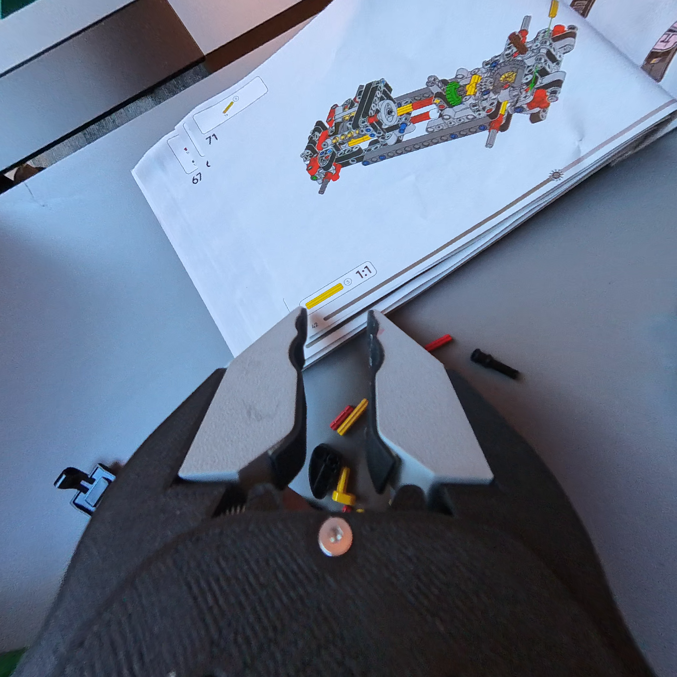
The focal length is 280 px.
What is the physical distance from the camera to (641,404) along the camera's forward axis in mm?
145

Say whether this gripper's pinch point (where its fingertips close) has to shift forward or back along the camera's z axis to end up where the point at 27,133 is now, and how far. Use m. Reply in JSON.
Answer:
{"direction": "forward", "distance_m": 0.069}

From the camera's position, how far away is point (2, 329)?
18.7 cm

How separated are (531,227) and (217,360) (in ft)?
0.67

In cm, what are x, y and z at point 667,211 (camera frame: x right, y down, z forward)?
(18.9, -7.3, 16.3)

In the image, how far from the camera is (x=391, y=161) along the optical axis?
0.17 metres

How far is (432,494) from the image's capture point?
64 millimetres

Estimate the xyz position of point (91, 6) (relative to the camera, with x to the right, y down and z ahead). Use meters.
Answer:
(-0.212, -0.285, 0.244)

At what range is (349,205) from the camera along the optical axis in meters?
0.17

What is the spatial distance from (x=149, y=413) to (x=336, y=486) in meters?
0.12

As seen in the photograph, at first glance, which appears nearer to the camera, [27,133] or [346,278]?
[346,278]

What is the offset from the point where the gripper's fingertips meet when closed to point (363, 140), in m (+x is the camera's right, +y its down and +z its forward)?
(0.016, -0.108, 0.024)

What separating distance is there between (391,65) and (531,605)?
0.820 feet

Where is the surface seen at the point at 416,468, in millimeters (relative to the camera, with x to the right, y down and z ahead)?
(18, 30, 65)

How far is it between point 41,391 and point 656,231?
376 millimetres

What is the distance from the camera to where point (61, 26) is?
0.794 feet

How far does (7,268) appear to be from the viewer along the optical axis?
0.644ft

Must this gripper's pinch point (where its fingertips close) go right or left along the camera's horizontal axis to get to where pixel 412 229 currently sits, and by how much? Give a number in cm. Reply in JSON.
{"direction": "right", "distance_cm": 4.2}

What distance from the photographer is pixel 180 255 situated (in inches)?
7.31

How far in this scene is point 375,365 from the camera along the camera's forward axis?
0.11 metres

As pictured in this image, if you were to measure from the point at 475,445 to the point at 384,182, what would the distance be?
0.509 ft

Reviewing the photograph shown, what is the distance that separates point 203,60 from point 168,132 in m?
0.07

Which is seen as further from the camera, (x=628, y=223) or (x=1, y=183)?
(x=1, y=183)

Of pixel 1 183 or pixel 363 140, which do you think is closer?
pixel 363 140

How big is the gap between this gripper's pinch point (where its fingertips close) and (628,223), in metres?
0.18

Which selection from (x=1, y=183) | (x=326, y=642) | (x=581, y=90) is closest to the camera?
(x=326, y=642)

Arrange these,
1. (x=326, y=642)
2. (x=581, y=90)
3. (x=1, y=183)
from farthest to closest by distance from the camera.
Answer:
(x=1, y=183)
(x=581, y=90)
(x=326, y=642)
